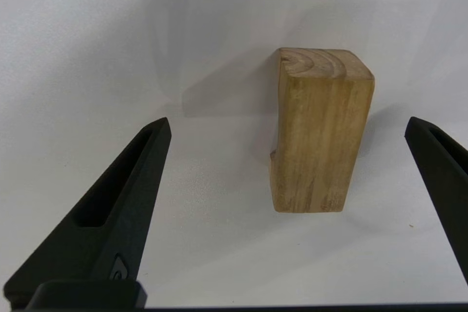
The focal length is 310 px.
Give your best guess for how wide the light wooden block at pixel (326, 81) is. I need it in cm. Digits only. 2.9
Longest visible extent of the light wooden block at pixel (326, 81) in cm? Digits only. 6.5
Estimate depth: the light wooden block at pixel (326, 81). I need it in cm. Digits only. 9.8
